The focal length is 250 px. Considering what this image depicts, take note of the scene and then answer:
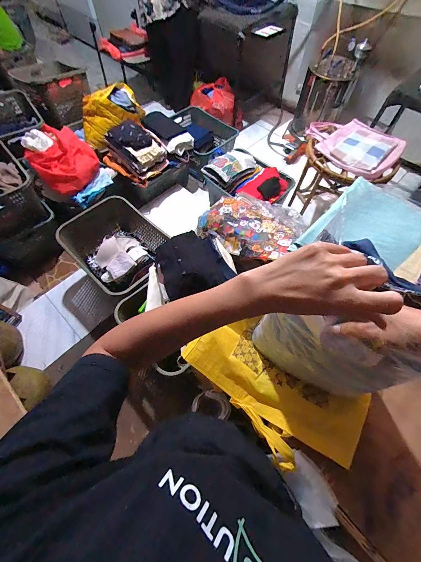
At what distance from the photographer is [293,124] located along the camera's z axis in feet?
7.39

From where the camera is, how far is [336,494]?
0.51 metres

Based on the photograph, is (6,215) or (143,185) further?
(143,185)

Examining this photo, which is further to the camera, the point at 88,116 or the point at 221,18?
the point at 221,18

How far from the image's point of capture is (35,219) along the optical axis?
5.067 feet

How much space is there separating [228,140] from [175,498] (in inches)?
87.81

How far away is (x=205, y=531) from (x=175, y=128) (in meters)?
2.30

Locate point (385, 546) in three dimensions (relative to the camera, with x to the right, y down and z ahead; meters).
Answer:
(0.330, 0.500, 0.480)

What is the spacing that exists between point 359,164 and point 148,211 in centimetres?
136.0

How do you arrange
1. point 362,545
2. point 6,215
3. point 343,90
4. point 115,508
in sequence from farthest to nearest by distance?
point 343,90, point 6,215, point 362,545, point 115,508

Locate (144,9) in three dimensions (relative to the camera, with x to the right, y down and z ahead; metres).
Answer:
(-0.493, -2.016, 1.892)

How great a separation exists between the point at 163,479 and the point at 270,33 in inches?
103.25

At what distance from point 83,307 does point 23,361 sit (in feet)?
1.34

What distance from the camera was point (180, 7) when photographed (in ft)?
6.25

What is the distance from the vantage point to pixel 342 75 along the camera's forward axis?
187.0 centimetres

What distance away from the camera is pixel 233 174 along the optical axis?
1690 millimetres

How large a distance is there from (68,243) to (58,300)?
1.187ft

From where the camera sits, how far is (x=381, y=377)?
0.44 metres

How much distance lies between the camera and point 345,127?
5.293 ft

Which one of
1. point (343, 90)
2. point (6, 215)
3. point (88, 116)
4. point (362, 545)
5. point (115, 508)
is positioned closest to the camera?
point (115, 508)

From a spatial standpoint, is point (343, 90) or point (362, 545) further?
point (343, 90)

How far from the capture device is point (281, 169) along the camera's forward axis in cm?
220.0

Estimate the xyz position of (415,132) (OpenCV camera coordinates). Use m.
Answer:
(1.656, -1.201, 2.062)
